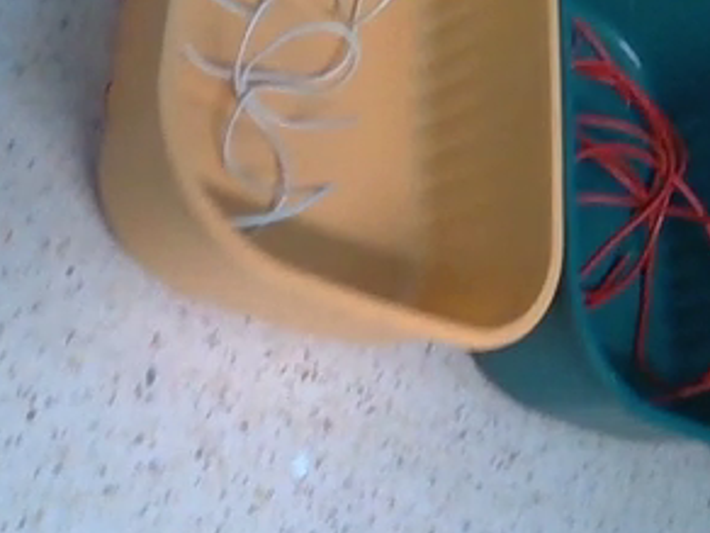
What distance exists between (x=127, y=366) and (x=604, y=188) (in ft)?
0.912

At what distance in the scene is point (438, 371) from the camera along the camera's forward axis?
1.247ft

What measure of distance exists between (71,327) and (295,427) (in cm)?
8.8

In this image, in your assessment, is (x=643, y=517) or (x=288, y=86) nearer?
(x=288, y=86)

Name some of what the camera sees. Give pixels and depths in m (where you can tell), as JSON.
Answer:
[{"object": "orange tub", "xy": [475, 159], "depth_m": 0.377}, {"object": "red cable", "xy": [665, 220]}, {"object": "pale cable", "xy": [285, 37]}]

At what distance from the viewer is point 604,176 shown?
48.1 centimetres

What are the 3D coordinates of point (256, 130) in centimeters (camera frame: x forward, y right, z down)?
(34.4, -3.6, -5.0)

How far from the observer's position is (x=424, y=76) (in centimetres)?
40.6

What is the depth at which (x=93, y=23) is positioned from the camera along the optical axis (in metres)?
0.312

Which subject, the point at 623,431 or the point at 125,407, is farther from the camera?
the point at 623,431

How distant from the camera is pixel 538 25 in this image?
0.374 metres

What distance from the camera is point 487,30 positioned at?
39.3 centimetres

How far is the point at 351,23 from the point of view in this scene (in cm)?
39.1

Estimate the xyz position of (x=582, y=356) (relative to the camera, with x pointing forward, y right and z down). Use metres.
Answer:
(0.341, 0.079, 0.032)

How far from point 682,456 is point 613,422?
122 millimetres

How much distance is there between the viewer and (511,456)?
396 millimetres

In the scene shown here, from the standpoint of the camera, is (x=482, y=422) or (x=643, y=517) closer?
(x=482, y=422)
